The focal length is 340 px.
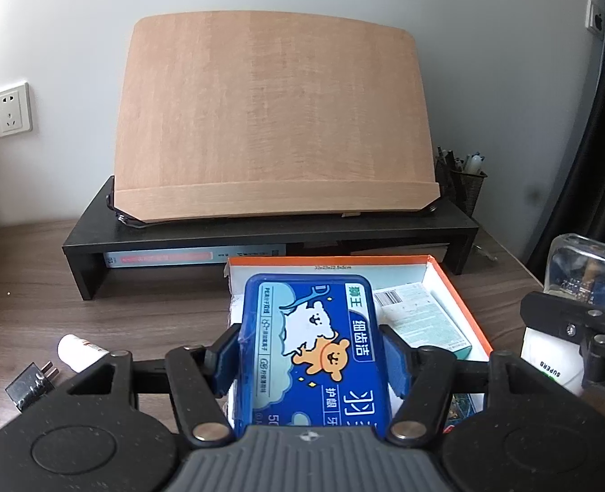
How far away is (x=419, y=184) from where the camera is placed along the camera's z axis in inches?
15.15

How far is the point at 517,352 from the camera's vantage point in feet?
1.013

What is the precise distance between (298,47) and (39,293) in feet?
1.480

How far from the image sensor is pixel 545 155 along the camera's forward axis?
61.5 cm

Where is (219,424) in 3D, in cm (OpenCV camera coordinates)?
(-1.8, 3.8, 6.3)

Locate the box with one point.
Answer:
(461, 303)

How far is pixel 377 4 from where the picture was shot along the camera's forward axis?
0.404 m

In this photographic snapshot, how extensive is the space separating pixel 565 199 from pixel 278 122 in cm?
68.8

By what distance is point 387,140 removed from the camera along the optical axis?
39.2 cm

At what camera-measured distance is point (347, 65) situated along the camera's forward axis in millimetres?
383

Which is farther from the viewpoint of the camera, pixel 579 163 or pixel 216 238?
pixel 579 163

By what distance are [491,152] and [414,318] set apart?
471 mm

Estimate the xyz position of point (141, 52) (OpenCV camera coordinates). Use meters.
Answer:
(-0.200, -0.239, 0.331)

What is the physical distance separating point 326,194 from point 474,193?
31.7 cm

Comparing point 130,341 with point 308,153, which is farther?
point 308,153

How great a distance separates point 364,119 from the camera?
0.386 metres

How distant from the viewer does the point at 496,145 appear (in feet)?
1.893

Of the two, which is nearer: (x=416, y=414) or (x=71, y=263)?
(x=416, y=414)
